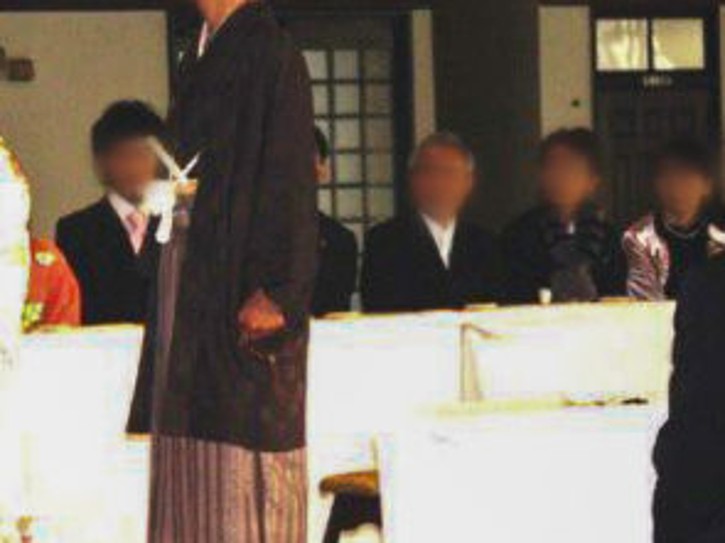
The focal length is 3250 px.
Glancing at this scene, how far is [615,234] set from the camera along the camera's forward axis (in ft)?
29.9

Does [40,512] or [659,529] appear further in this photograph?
[40,512]

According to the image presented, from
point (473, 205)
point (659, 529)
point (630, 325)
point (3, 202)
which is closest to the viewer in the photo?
point (659, 529)

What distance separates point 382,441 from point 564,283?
15.2 feet

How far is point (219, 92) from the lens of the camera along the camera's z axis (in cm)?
600

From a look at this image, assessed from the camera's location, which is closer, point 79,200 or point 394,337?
point 394,337

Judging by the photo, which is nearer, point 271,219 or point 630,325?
point 271,219

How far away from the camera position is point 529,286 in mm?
8950

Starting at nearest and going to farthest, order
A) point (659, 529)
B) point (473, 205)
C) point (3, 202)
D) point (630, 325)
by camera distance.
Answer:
1. point (659, 529)
2. point (3, 202)
3. point (630, 325)
4. point (473, 205)

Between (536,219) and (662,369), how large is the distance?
1662mm

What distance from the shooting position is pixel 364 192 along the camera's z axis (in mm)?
14375

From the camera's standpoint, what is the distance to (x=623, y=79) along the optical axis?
15.0 meters

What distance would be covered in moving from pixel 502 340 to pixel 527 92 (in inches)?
255

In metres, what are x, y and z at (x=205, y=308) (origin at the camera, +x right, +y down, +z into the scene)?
(-0.29, 0.07, 5.93)

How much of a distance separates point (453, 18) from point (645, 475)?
9399 millimetres

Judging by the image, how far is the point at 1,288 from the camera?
18.0ft

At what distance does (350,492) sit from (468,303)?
233 cm

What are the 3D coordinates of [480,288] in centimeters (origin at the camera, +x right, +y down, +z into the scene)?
(31, 5, 872)

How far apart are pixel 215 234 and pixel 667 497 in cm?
239

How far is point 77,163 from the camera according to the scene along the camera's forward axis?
44.6 ft

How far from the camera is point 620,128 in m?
14.9

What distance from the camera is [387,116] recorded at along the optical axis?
1446cm

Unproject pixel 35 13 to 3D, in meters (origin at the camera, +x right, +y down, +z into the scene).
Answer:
(-1.38, -1.09, 13.74)
